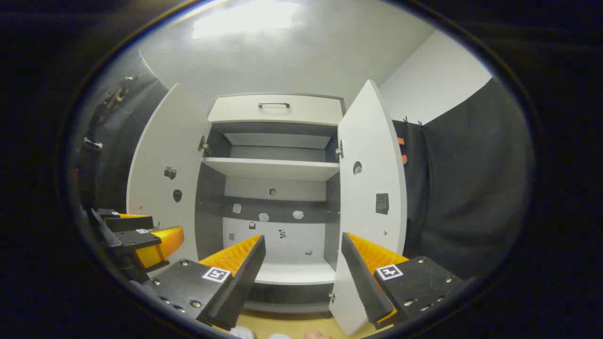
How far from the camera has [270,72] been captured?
1316 mm

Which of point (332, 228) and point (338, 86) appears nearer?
point (332, 228)

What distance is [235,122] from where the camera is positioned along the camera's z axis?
0.464 m

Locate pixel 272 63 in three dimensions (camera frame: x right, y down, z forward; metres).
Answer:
(-0.323, -1.313, 1.180)

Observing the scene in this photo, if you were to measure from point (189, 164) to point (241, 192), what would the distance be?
1.150ft

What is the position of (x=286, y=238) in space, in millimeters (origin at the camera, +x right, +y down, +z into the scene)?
(-76, 345, 637)

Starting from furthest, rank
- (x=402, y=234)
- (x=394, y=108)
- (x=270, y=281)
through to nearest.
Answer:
(x=394, y=108) → (x=270, y=281) → (x=402, y=234)

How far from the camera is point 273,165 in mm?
483

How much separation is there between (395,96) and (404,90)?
0.572ft

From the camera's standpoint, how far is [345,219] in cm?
38.8

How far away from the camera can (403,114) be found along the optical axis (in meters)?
1.117

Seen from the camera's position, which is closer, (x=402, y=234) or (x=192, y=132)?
(x=402, y=234)

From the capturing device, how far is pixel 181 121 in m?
0.280

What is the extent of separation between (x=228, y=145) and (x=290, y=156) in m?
0.313

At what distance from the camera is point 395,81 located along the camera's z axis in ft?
3.904

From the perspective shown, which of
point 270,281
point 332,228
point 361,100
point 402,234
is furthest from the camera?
point 332,228

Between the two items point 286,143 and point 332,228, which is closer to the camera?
point 332,228

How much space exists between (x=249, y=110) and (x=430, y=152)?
1124 millimetres

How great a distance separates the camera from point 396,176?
0.659 ft

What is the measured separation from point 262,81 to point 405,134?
1.624m

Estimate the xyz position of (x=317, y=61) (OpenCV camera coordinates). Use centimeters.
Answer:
(16.1, -134.5, 119.4)

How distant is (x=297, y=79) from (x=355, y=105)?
5.039 feet

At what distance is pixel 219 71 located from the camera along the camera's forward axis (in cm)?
114.1
